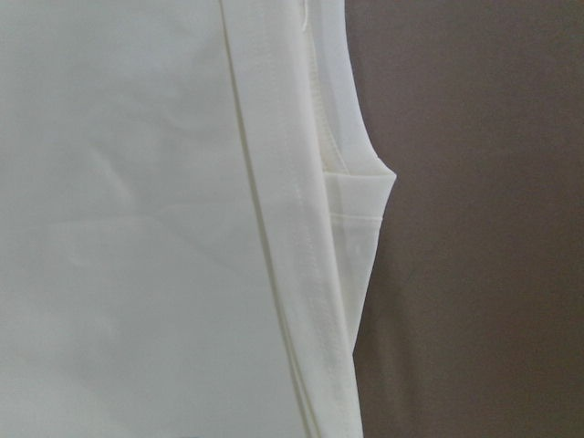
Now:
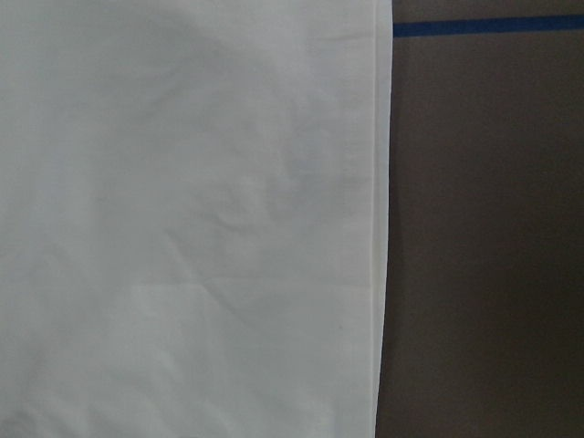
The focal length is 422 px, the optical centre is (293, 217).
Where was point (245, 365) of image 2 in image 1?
[227, 321]
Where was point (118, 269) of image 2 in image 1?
[23, 208]
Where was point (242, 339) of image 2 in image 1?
[218, 286]
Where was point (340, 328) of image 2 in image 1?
[352, 252]
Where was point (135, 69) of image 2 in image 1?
out of view
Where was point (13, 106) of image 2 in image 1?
out of view
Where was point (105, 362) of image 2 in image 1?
[14, 346]
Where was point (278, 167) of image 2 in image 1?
[244, 46]
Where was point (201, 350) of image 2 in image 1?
[159, 309]
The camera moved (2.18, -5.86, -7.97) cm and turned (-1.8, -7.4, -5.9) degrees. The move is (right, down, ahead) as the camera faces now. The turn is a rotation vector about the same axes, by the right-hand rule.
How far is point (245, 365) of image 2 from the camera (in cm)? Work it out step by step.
In image 1: (227, 321)
Lens distortion: small
Without the rotation = (227, 321) rotated by (1.8, 7.4, 5.9) degrees = (273, 301)
Parallax in y = 301 - 365 = -64 px
Pixels from centre = 301 - 217 = 84 px
Depth = (focal length * move down - pixels from centre * move ahead) / parallax = (422 * (-5.86) - 84 * (-7.97)) / (-64) = (-2472.92 - (-669.48)) / (-64) = -1803.44 / (-64) = 28.2 cm
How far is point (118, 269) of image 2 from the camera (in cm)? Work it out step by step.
In image 1: (23, 208)
Lens distortion: small
Without the rotation = (23, 208) rotated by (1.8, 7.4, 5.9) degrees = (97, 173)
Parallax in y = 173 - 269 = -96 px
Pixels from centre = 173 - 217 = -44 px
Depth = (focal length * move down - pixels from centre * move ahead) / parallax = (422 * (-5.86) - (-44) * (-7.97)) / (-96) = (-2472.92 - 350.68) / (-96) = -2823.6 / (-96) = 29.4 cm
